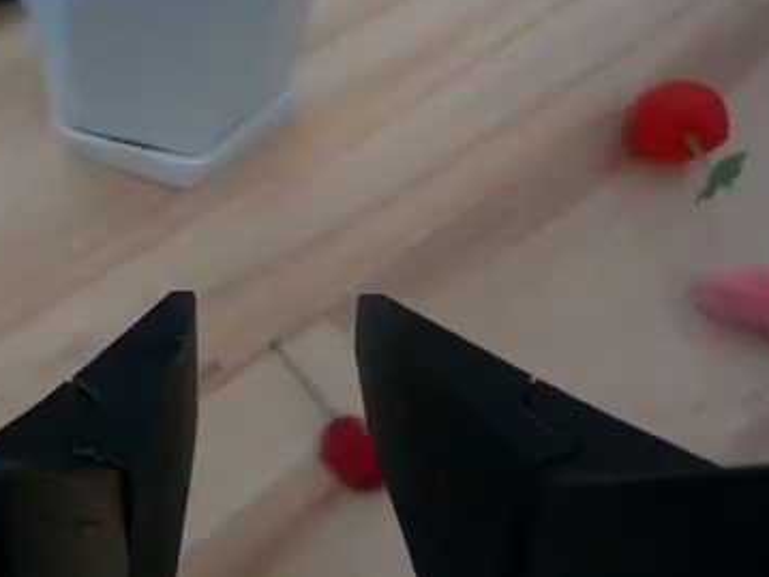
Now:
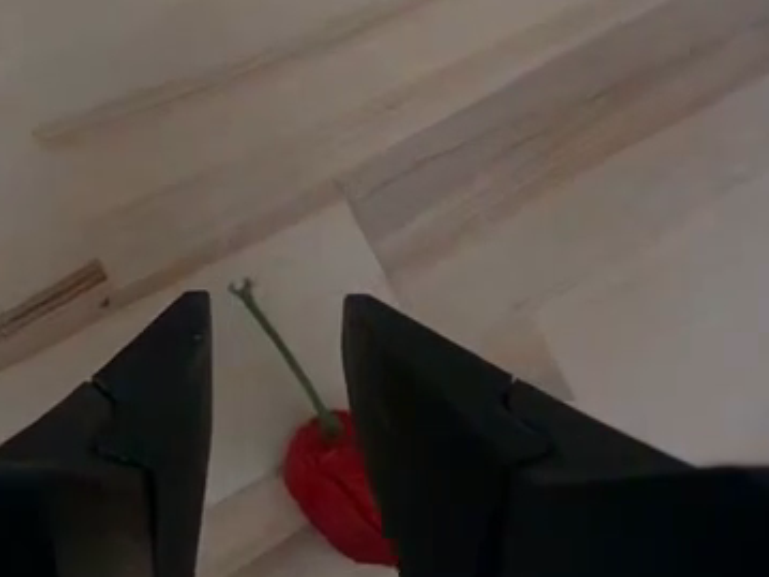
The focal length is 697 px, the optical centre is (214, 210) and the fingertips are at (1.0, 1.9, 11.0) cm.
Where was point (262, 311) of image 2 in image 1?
[287, 354]
